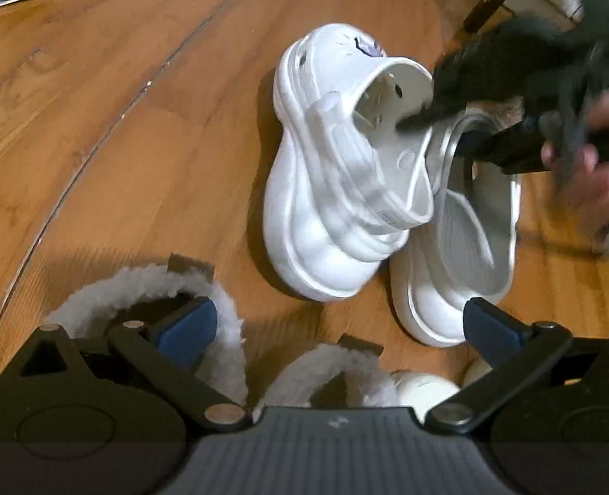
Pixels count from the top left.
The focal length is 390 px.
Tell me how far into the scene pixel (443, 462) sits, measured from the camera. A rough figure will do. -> ~5 centimetres
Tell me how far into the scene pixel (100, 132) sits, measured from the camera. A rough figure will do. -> ~27 centimetres
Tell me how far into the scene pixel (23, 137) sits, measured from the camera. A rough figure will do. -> ~24 centimetres
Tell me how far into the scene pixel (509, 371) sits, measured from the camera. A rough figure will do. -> ~7 centimetres
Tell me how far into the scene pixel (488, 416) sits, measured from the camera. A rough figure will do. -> ~6 centimetres
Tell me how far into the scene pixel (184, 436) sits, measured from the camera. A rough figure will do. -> ~6 centimetres
